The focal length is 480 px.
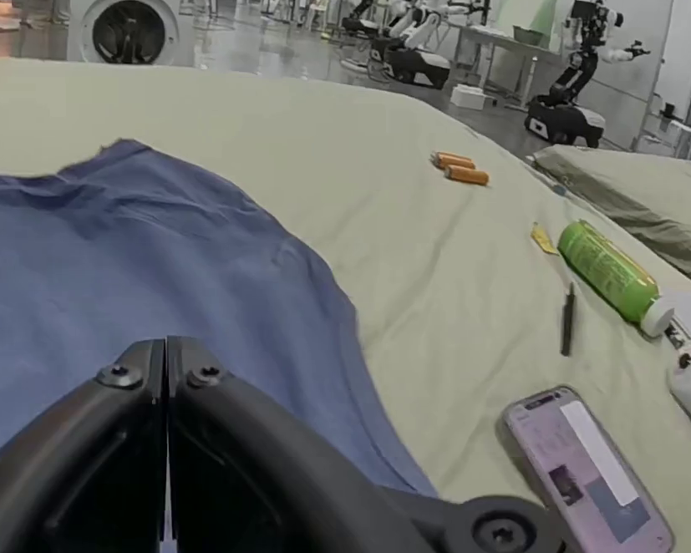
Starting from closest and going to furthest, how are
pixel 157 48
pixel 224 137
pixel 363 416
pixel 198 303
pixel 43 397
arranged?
pixel 43 397 < pixel 363 416 < pixel 198 303 < pixel 224 137 < pixel 157 48

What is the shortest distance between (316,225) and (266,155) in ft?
0.610

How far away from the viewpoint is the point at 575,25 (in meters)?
3.706

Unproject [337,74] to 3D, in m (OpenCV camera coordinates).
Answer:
(-0.016, -2.020, 4.590)

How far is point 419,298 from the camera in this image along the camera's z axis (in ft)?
1.434

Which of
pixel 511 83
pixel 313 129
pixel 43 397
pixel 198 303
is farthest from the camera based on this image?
pixel 511 83

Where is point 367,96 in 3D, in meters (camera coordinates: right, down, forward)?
(0.067, -0.429, 1.119)

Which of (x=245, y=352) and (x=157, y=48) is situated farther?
(x=157, y=48)

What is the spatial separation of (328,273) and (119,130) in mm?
400

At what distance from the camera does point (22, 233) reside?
1.109ft

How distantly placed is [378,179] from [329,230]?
0.192m

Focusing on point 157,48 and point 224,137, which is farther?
point 157,48

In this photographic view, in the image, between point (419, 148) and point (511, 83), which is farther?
point (511, 83)

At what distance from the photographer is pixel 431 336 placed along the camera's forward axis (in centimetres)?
39.8

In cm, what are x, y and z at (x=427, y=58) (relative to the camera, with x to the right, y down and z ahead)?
(97.2, -218.3, 469.5)

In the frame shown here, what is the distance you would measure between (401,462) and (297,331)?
11.9 centimetres

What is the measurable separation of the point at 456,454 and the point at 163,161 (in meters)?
0.371

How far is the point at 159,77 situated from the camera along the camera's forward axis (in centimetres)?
87.5

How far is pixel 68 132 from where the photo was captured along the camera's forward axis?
53.5 cm

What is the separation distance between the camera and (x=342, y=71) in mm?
4837

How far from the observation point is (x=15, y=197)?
360mm

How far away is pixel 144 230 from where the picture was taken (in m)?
0.376

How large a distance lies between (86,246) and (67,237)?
21 mm
